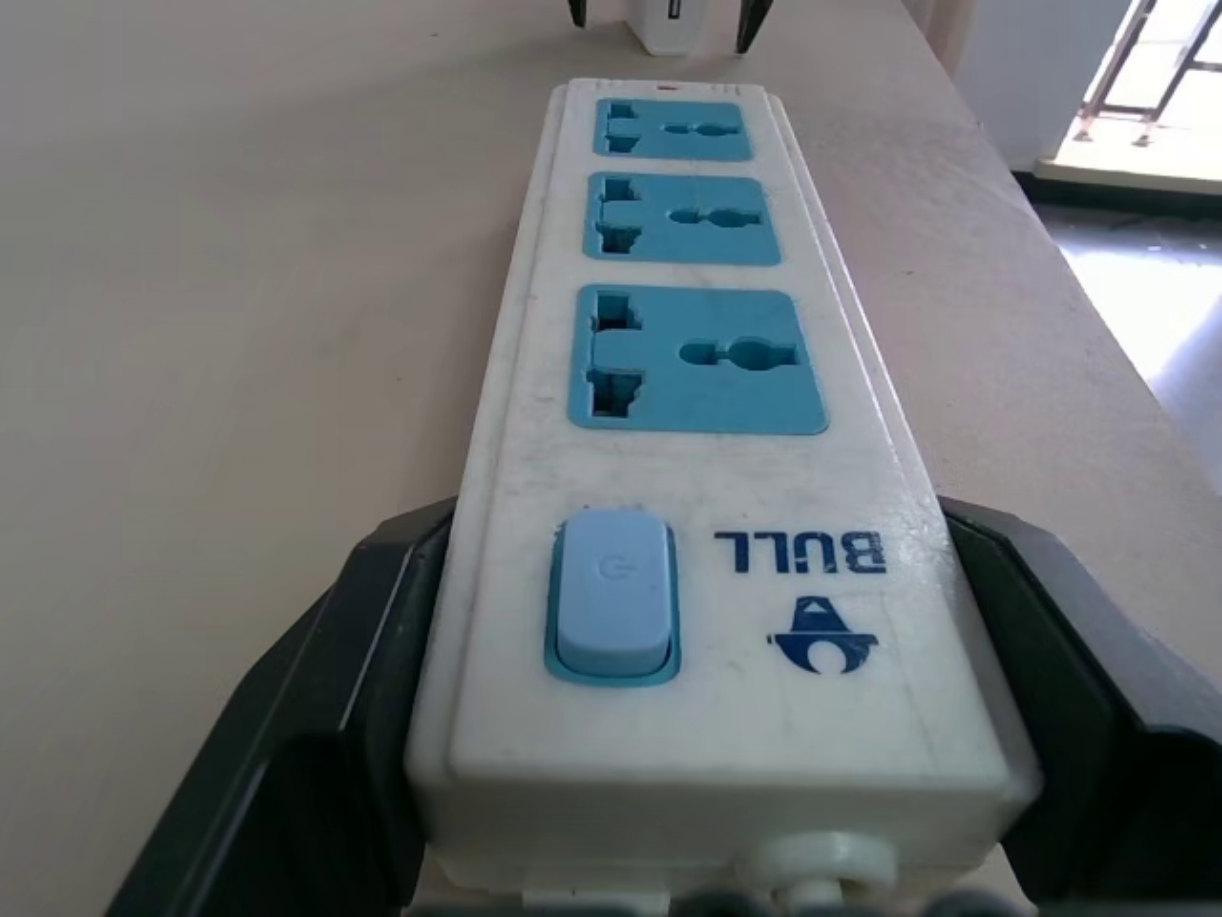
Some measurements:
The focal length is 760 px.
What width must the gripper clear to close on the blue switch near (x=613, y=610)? approx. 1.2 centimeters
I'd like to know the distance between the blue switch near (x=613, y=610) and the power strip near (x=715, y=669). approx. 1.1 centimeters
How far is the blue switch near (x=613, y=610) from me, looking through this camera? approx. 7.1 centimeters
